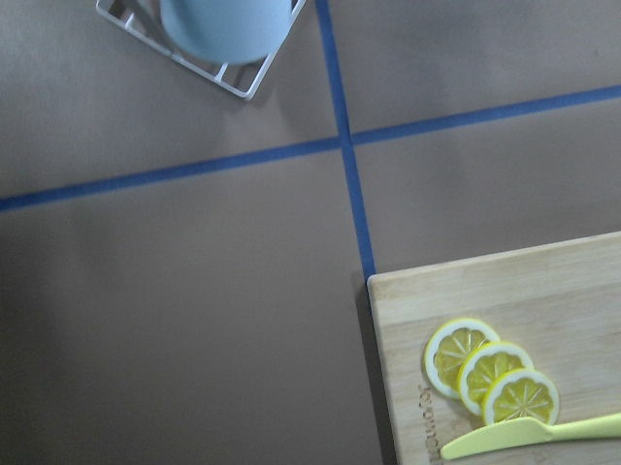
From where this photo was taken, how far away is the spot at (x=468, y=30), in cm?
around 35.2 cm

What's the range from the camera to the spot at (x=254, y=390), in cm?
around 34.9 cm

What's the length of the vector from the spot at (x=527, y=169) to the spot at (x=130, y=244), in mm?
around 314 mm

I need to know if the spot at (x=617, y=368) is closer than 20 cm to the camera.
no

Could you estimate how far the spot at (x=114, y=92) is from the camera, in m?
around 0.350 m

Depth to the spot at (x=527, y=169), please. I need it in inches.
around 13.9 in

